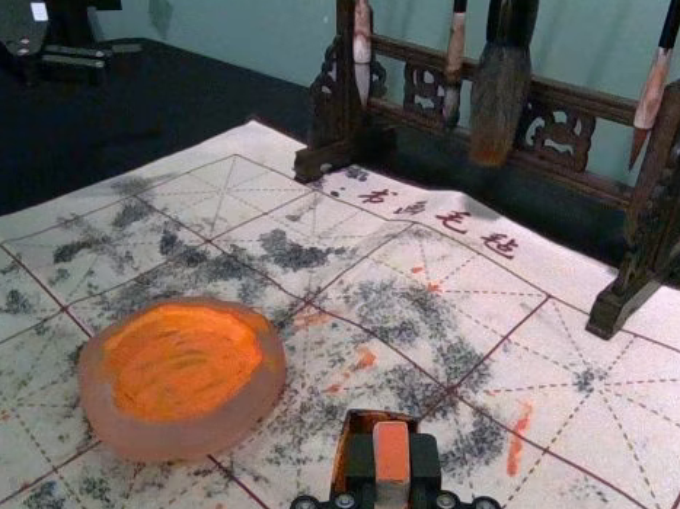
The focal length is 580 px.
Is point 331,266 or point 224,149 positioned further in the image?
point 224,149

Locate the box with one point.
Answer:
(357, 431)

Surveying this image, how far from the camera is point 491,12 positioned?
0.30 metres

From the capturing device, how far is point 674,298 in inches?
12.32

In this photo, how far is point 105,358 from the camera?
27.8 cm

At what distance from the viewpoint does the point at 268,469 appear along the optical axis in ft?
0.78

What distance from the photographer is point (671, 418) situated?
0.25m

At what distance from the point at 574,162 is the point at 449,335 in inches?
4.89

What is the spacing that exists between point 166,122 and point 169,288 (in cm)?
27.2

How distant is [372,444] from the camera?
5.91 inches

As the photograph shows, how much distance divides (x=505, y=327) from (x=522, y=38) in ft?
0.50

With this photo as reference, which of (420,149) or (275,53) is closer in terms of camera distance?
(420,149)

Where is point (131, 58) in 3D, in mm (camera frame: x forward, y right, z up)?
(379, -135, 127)

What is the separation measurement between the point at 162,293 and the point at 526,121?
23.9cm

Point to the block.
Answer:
[390,467]

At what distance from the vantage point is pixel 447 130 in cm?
37.8

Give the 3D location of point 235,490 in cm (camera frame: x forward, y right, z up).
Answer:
(23.1, -4.2, -9.6)

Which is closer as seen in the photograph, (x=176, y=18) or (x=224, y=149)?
(x=224, y=149)

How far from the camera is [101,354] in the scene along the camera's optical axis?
0.28 meters
